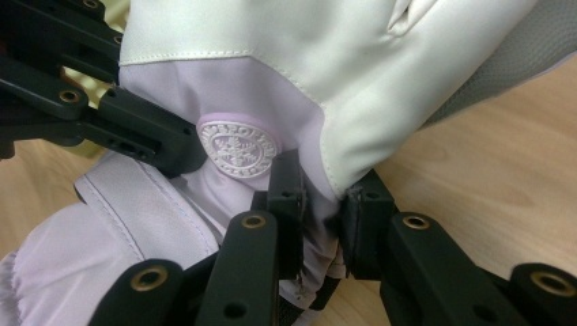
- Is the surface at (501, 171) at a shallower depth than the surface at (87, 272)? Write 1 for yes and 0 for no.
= 0
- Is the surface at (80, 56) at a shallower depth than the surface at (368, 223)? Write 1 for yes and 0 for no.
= 0
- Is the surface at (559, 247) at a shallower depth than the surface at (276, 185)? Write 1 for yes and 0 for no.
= 0
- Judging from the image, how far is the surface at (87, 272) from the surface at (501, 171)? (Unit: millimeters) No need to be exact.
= 211
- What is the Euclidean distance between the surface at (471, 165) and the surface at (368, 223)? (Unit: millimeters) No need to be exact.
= 144
